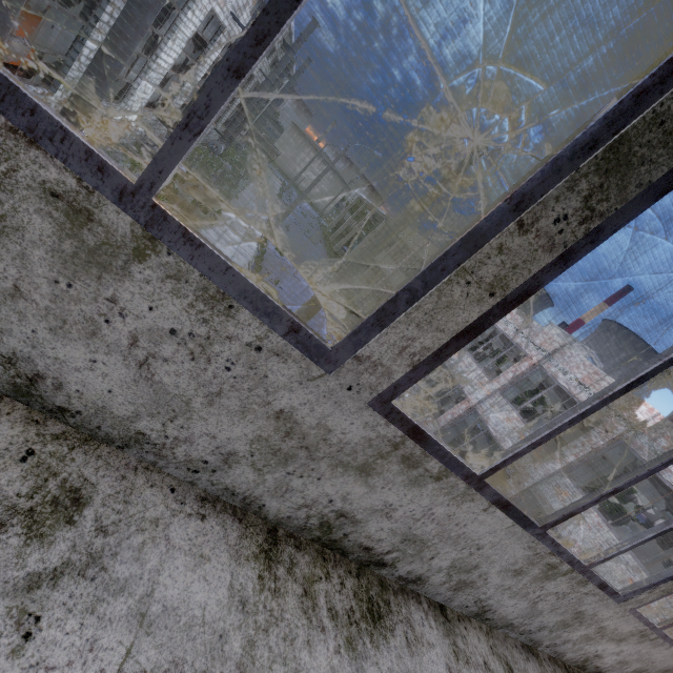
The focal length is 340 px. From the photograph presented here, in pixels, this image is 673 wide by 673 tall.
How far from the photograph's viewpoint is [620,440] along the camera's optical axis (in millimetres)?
11602

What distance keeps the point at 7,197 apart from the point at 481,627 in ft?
11.4

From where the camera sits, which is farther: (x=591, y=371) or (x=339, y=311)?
(x=339, y=311)

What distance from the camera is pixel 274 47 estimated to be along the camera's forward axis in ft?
87.4

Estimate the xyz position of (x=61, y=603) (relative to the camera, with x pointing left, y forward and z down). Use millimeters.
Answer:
(747, 914, 724)

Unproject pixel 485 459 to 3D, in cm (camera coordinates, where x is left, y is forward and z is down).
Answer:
(-1120, 2533, 922)

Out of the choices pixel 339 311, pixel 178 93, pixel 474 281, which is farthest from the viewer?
pixel 339 311

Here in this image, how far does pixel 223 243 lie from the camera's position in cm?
1719

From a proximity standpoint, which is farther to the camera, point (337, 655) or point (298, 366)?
point (337, 655)

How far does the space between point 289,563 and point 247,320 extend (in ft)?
3.93

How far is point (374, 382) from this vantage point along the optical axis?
127cm

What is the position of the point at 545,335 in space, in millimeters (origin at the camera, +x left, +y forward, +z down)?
(-9993, 16109, -25)

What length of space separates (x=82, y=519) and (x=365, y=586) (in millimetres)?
1452

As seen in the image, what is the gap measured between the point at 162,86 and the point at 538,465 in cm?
2474

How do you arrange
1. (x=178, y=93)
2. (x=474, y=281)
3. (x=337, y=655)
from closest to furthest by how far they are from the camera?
(x=474, y=281)
(x=337, y=655)
(x=178, y=93)

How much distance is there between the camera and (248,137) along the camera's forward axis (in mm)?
40688

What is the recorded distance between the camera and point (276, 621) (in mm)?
1326

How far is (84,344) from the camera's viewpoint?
1.07 meters

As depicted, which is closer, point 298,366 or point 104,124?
point 298,366

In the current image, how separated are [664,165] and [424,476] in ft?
4.62

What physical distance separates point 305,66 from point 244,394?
47.8 metres

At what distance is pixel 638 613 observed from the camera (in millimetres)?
2736

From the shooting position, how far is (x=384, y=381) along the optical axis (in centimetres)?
127
